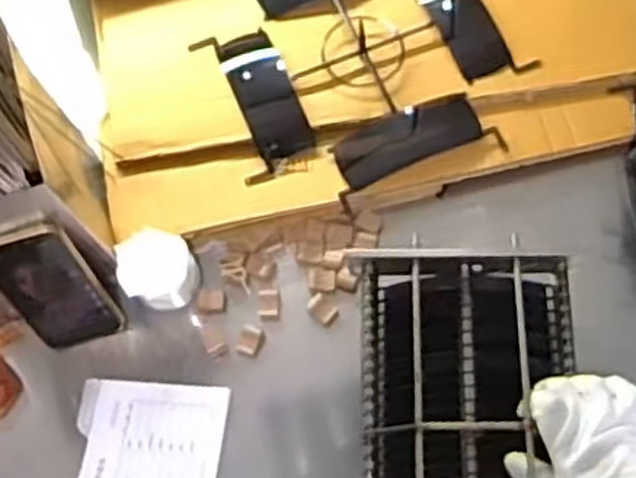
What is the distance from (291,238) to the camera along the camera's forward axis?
833 mm

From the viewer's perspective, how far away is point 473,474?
2.172 ft

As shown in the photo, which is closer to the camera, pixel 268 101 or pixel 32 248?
pixel 32 248

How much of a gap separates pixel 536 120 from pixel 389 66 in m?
0.165

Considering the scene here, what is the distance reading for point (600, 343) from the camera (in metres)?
0.906

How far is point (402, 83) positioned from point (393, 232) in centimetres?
15.6

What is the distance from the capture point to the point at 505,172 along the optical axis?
0.846m

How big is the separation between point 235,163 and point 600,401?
43.8 centimetres

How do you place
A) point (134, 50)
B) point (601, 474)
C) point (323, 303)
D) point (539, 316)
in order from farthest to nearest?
point (134, 50)
point (323, 303)
point (539, 316)
point (601, 474)

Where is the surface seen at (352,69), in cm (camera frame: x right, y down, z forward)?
(3.7, -17.6, 86.7)

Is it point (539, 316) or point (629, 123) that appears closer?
point (539, 316)

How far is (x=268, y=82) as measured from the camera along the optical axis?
0.992 m

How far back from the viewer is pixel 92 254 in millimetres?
767

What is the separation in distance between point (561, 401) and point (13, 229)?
18.79 inches

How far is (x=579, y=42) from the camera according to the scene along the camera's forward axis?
0.870 meters

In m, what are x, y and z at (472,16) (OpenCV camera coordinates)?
(0.186, -0.266, 0.992)

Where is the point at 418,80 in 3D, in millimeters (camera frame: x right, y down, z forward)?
(105, -164, 862)

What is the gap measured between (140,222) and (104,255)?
0.077 metres

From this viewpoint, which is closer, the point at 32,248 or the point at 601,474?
the point at 601,474

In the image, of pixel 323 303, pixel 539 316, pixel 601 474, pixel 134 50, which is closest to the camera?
pixel 601 474

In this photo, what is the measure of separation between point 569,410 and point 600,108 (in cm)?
35.9

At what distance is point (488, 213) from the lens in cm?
86.1

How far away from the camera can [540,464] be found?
62.7 cm
